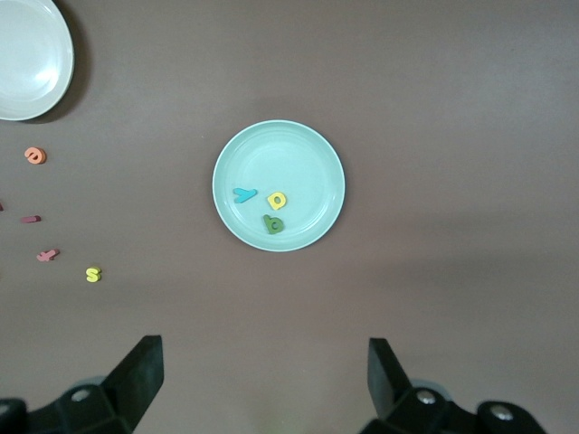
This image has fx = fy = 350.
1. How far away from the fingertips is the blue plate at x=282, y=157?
40.0cm
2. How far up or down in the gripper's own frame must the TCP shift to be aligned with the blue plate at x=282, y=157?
up 10.8cm
